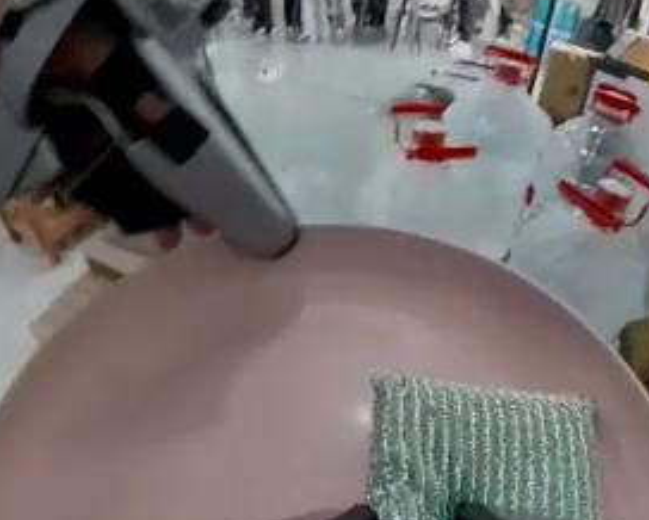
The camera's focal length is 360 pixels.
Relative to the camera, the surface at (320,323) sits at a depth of 17.0 cm.
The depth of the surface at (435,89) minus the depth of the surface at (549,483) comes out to 186.5 cm.
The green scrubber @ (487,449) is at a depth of 9.7 cm.
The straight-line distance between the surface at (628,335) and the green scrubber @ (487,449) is 93.9 cm.
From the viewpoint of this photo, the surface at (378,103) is 234.8 cm away.
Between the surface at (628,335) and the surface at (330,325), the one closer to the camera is the surface at (330,325).
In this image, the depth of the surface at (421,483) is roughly 9.6 cm.
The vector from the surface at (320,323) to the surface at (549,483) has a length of 11.8 cm.
